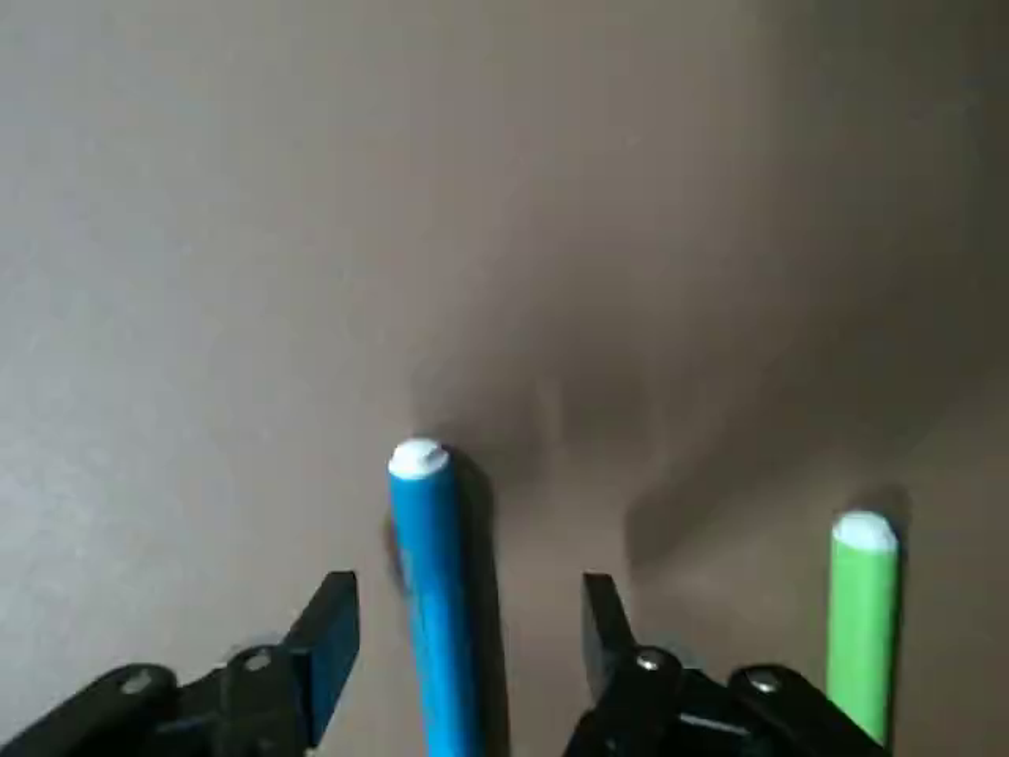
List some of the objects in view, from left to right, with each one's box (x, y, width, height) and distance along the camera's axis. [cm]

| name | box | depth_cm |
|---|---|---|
| blue marker | [388, 438, 91, 319] | 14.8 |
| green marker | [828, 511, 71, 233] | 16.0 |

